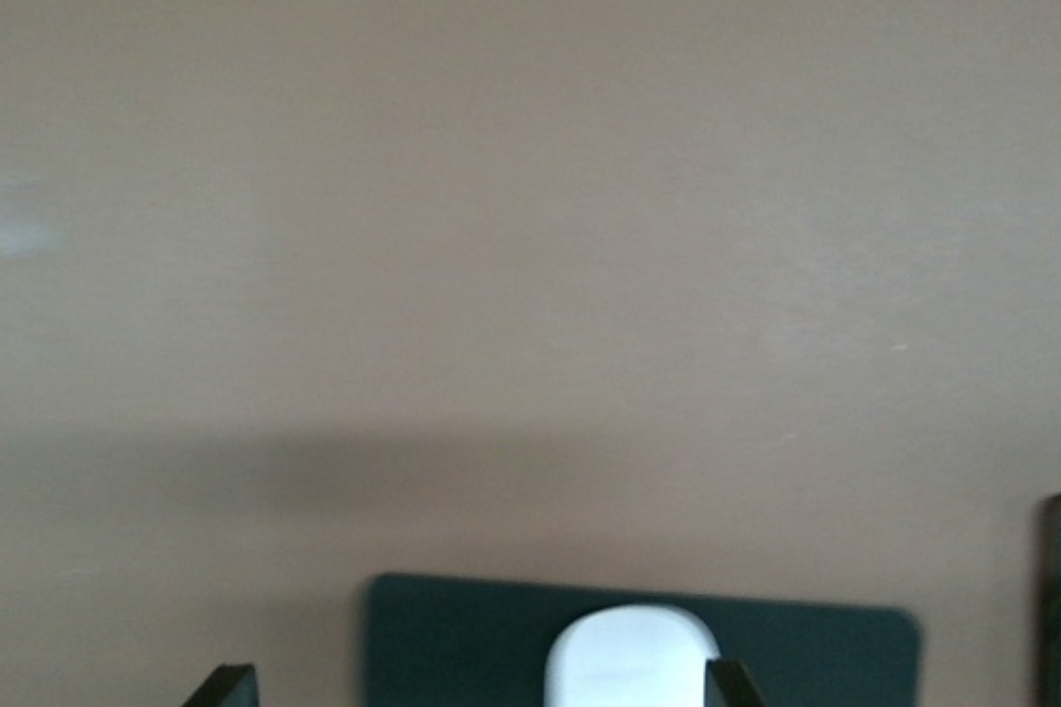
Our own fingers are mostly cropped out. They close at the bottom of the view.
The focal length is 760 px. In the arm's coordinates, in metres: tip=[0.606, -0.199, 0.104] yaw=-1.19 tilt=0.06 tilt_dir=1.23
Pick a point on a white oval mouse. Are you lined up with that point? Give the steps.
White oval mouse: at (624, 678)
Spot straight below the gripper: (520, 546)
Gap right in the picture ≈ 0.037 m
Gap up in the picture ≈ -0.044 m
Picture right, in the arm's axes = (cos(yaw), sin(yaw)) = (cos(-1.19), sin(-1.19)) = (0.372, -0.928)
Picture up, in the arm's axes = (-sin(yaw), cos(yaw)) = (0.928, 0.372)
Move = gap right × picture right + gap up × picture up = 0.037 × (0.372, -0.928) + (-0.044) × (0.928, 0.372) = (-0.027, -0.051) m
Target = tip + move = (0.606, -0.199) + (-0.027, -0.051) = (0.579, -0.250) m
Length of the move = √((-0.027)² + (-0.051)²) = 0.058 m
Lined up (within 0.02 m)? 0.058 ≥ 0.02, so no
